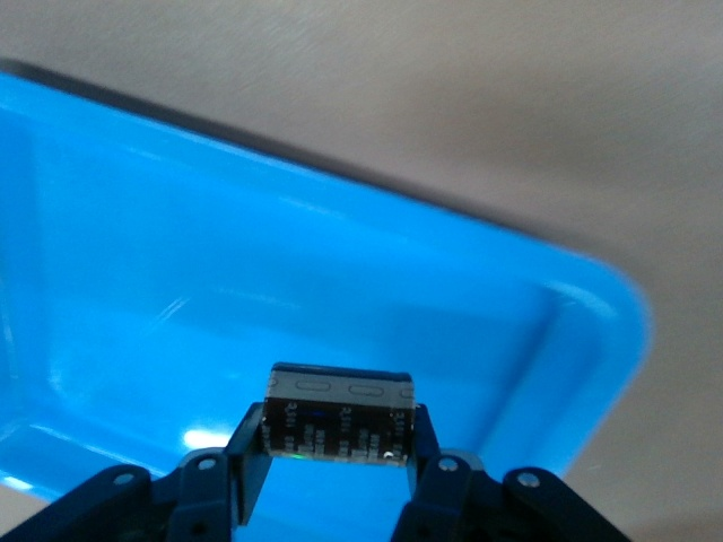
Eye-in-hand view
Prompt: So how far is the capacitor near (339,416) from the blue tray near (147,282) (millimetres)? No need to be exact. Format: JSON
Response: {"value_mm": 150}

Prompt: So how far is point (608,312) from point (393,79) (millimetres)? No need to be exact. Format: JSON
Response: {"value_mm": 117}

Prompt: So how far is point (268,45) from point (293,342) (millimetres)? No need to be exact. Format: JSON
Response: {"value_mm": 137}

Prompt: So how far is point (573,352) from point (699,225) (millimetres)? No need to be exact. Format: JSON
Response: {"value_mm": 69}

